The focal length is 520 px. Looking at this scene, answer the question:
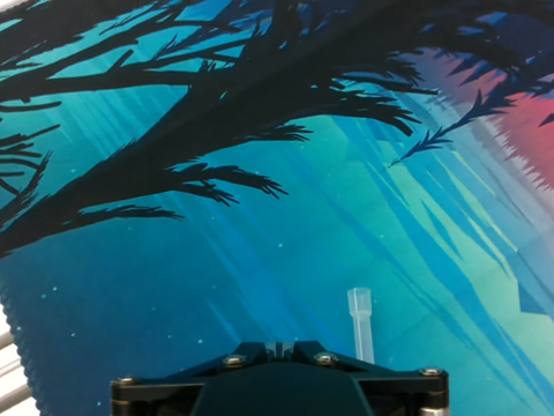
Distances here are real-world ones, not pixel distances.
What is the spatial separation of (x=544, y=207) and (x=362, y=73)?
0.576ft

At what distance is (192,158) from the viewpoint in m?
0.412

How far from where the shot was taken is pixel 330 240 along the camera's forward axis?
1.208 feet

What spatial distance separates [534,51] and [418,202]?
0.174 metres

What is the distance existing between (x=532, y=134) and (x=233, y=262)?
243mm

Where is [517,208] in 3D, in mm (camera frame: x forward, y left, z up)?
(366, -169, 0)

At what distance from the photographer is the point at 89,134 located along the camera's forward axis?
43.2cm

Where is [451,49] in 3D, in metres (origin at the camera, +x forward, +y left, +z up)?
(0.437, -0.146, 0.132)

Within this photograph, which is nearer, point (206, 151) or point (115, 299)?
point (115, 299)

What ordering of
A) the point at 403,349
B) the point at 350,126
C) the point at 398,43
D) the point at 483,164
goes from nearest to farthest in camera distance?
the point at 403,349 → the point at 483,164 → the point at 350,126 → the point at 398,43

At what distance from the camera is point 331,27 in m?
0.463

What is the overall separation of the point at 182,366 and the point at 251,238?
0.323 feet

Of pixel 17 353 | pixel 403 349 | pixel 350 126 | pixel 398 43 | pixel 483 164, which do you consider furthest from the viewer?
pixel 398 43

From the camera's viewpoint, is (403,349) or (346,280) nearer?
(403,349)

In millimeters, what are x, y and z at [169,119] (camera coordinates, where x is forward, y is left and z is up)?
(432, 89, 73)

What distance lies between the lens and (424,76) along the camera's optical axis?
0.427 meters

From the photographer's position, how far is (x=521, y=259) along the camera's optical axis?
13.73 inches

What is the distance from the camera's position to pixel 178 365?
1.110 feet

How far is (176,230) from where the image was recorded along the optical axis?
38.4cm

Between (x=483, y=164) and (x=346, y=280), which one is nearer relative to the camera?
(x=346, y=280)

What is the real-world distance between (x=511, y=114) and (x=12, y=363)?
0.401 m

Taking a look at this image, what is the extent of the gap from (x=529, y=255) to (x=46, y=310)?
0.332 m

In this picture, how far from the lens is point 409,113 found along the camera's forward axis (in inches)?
16.21
